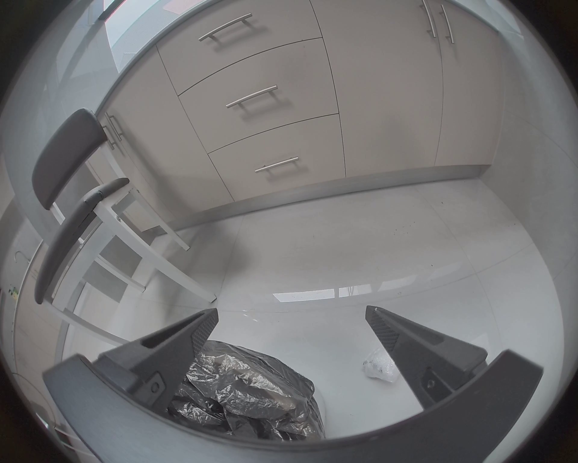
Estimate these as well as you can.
Am I right that the spot at pixel <274, 144> is closer to the camera than the spot at pixel <345, 208>, or not? Yes or no?
Answer: yes
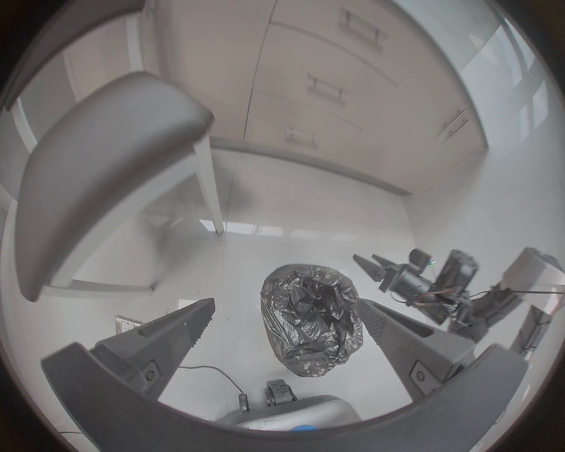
Am I right that the spot at pixel <204, 136> is closer to the camera than the spot at pixel <230, 283>, or not? Yes or no?
Answer: yes
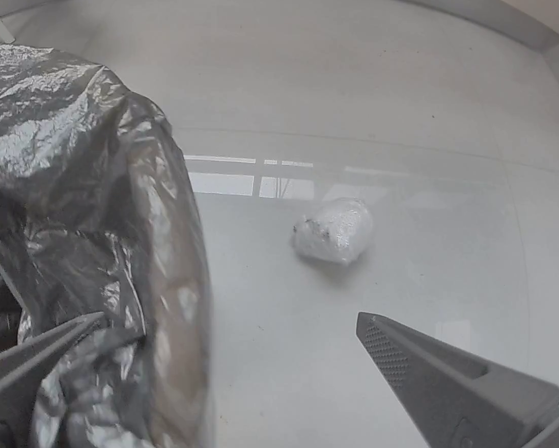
Am I right that the spot at pixel <262, 377> is closer to the camera than the spot at pixel <380, 26>, or not? Yes or no?
Answer: yes
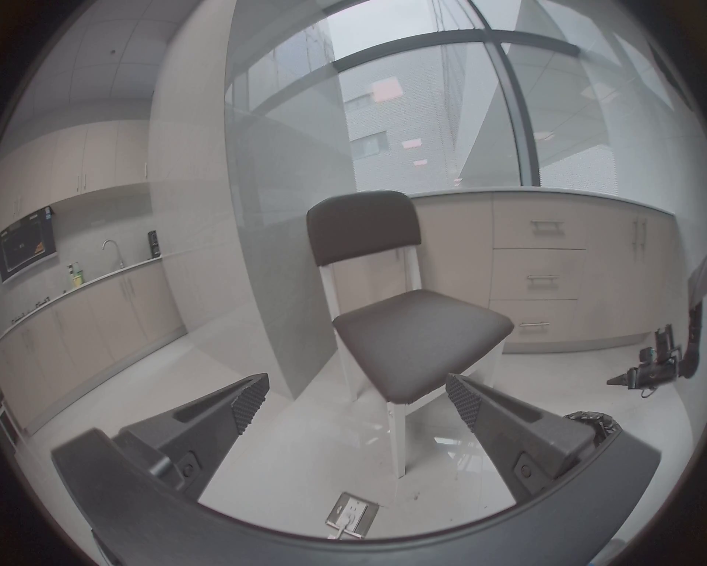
Am I right that the spot at pixel <368, 335> is closer to the camera than the spot at pixel <296, 311>, or not? Yes or no?
Answer: yes
